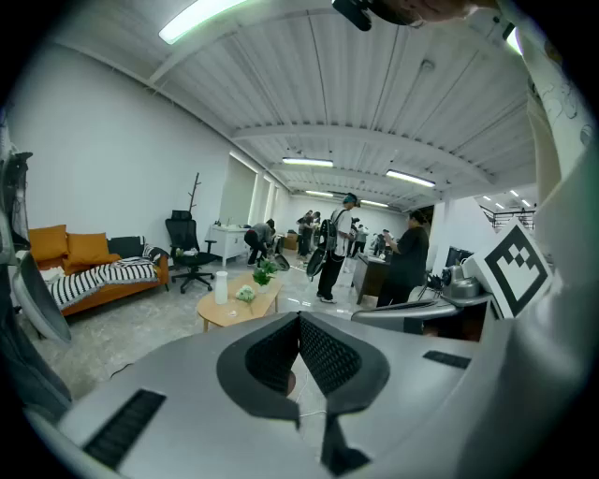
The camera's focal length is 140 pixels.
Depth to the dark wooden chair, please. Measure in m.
This photo doesn't show any dark wooden chair.
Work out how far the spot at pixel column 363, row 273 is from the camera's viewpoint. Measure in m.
About 2.17 meters
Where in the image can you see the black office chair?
column 186, row 247
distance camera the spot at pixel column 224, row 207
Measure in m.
About 3.11 meters
